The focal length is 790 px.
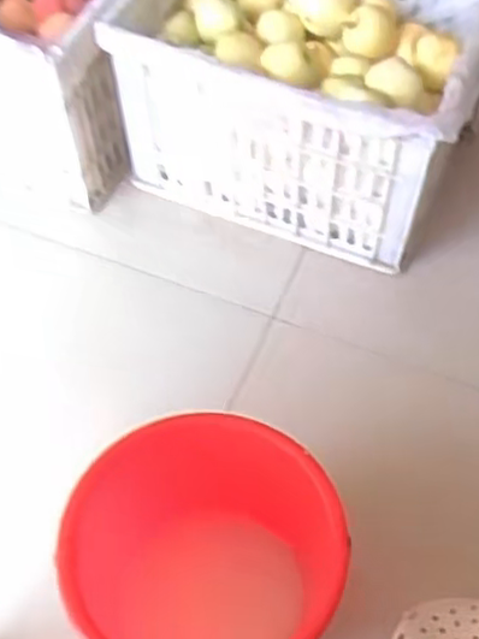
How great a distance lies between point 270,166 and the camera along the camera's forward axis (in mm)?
1233

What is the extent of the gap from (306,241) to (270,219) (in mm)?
68

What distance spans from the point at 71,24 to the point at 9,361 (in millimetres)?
556

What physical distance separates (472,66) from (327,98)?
0.23 m

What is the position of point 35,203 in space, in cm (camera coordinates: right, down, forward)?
(-33.9, -18.6, 140.2)

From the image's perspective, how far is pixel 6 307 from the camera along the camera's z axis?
1.36 metres

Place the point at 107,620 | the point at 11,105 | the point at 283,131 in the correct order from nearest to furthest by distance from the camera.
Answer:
the point at 107,620
the point at 283,131
the point at 11,105

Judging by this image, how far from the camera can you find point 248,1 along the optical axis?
4.272 ft

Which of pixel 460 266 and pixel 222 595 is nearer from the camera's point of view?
pixel 222 595

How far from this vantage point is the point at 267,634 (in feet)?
3.37

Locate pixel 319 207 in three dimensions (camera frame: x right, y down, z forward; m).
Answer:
(0.126, -0.168, 1.260)

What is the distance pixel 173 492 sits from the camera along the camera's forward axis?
0.95m

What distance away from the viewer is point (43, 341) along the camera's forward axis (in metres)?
1.39

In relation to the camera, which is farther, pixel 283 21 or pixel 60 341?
pixel 60 341

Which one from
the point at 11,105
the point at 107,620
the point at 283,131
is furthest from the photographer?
the point at 11,105

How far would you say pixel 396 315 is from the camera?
1278 mm

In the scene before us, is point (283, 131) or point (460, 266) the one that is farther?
point (460, 266)

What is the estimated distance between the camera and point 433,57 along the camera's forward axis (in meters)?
1.17

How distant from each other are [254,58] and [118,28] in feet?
0.66

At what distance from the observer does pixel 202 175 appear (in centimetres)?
130.5

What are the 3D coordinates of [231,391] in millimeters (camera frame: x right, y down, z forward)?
(-12, 119, 1285)

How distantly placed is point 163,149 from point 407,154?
1.320 ft

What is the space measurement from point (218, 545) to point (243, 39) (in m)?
0.73
